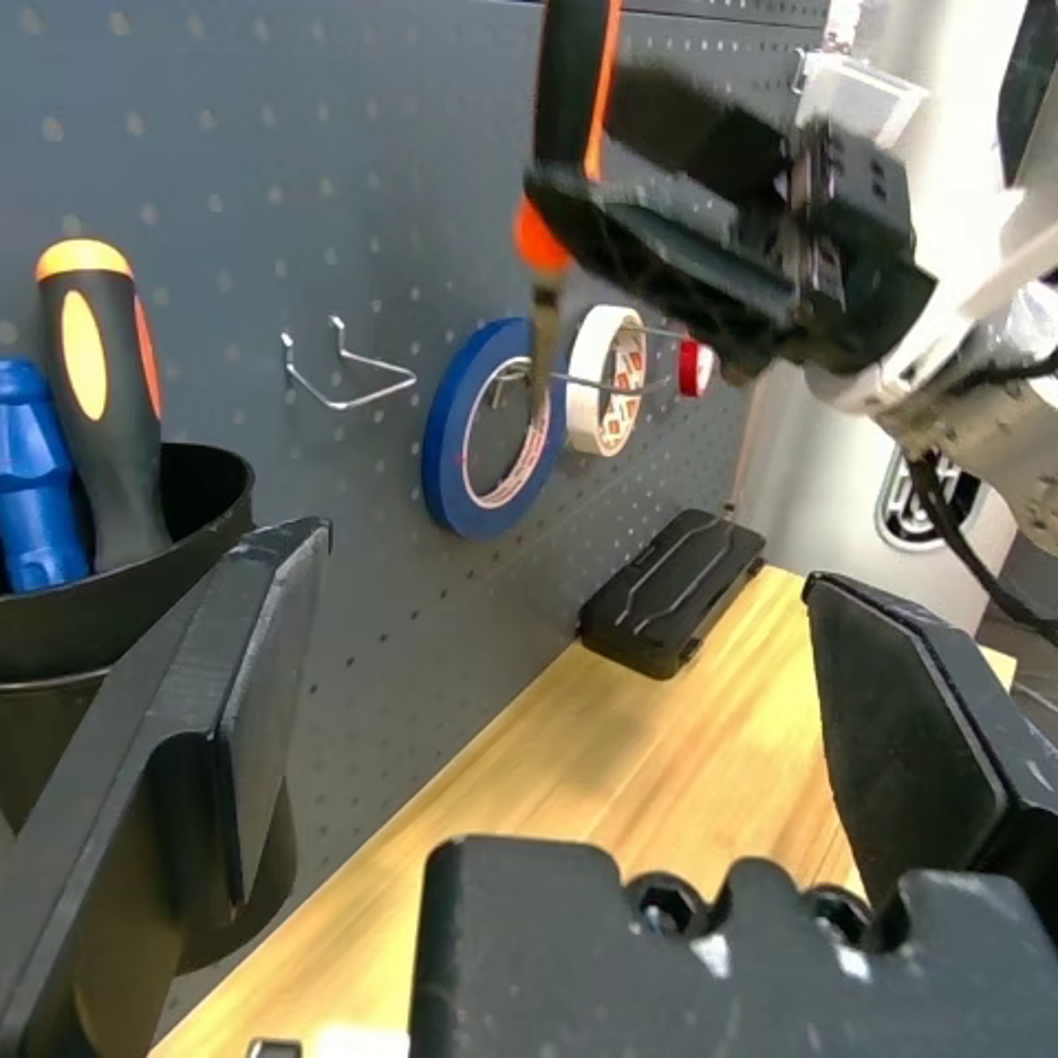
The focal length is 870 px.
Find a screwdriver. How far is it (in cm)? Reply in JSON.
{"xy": [104, 375], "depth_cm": 22.0}
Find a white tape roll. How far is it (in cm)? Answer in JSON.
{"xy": [598, 417], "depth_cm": 50.5}
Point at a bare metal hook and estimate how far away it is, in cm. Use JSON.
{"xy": [294, 375], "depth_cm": 32.6}
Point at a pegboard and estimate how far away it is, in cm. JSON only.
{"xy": [294, 164], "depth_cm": 30.3}
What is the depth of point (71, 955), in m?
0.062
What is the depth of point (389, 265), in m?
0.355
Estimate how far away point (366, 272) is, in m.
0.346
